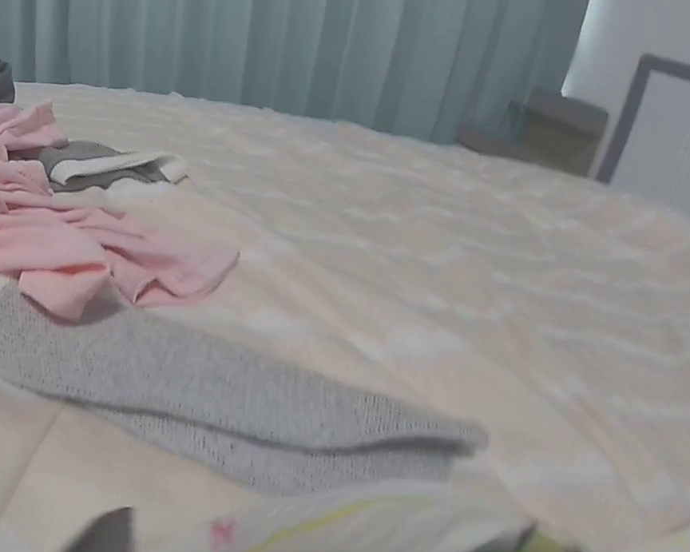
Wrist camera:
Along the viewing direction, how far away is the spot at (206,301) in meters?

The camera is 0.228 metres from the spot at (206,301).

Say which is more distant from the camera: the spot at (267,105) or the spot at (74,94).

I think the spot at (267,105).

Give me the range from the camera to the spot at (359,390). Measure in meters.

Looks like 0.188 metres.

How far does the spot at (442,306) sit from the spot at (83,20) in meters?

approx 1.230 metres

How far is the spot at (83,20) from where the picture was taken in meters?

Its depth is about 0.903 metres.

